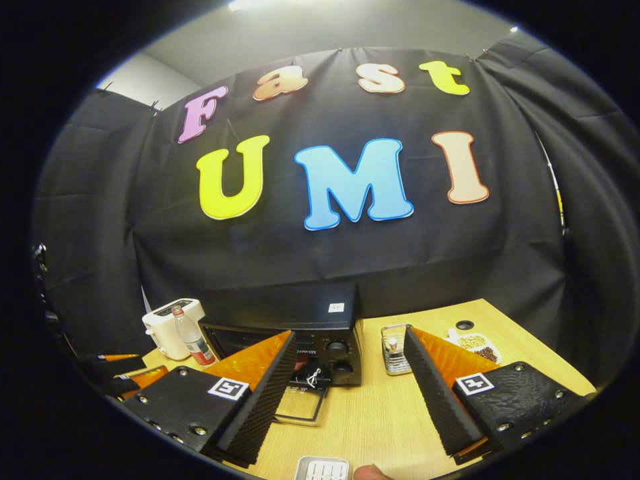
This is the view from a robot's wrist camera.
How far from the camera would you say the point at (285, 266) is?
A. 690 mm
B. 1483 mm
A

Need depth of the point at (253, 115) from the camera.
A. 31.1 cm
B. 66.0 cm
B

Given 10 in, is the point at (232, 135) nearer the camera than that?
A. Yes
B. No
B

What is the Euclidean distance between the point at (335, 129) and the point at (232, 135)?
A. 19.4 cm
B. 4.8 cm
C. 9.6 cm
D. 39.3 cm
D

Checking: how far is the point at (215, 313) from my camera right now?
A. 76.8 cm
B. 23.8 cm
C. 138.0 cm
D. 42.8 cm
D

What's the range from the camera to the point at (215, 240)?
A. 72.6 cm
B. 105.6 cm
A

